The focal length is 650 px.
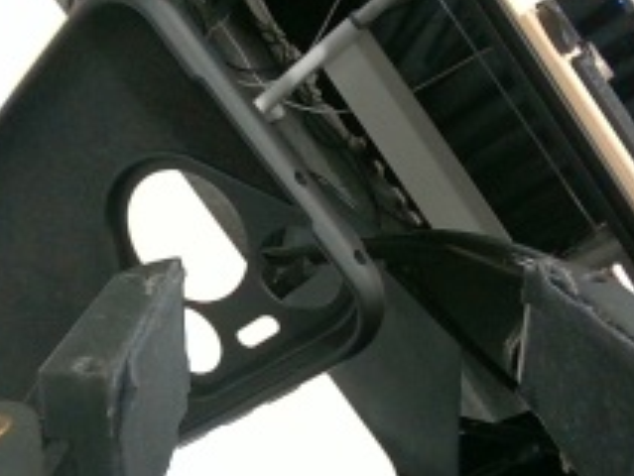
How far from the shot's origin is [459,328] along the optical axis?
2.051ft

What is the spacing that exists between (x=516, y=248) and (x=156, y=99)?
427 mm

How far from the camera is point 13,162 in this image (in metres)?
0.128

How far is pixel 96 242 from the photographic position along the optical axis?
13.3 cm

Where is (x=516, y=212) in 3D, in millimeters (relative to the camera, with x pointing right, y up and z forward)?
(553, 69, 1818)

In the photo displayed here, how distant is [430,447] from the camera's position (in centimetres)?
81.0

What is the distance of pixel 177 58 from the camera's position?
0.351 feet

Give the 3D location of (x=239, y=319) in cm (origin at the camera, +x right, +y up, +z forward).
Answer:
(-1.6, -1.7, 13.1)

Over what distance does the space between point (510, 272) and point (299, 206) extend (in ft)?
1.365

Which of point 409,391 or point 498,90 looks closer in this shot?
point 409,391

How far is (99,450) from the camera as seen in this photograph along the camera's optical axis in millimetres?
65

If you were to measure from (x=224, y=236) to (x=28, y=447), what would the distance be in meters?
0.340

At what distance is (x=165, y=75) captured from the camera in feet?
0.359

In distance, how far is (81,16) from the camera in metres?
0.108

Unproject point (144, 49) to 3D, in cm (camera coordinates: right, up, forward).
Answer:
(-2.9, 3.1, 10.8)

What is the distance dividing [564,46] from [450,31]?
0.505 meters

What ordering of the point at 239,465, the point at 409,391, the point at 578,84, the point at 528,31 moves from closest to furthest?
the point at 239,465, the point at 409,391, the point at 528,31, the point at 578,84

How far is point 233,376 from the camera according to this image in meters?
0.132

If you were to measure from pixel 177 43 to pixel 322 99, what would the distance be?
5.925ft

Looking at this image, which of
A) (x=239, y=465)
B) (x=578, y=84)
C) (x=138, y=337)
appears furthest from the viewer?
(x=578, y=84)

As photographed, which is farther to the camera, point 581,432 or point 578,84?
point 578,84

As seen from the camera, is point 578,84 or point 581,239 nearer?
point 578,84

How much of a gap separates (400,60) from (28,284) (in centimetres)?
164.5
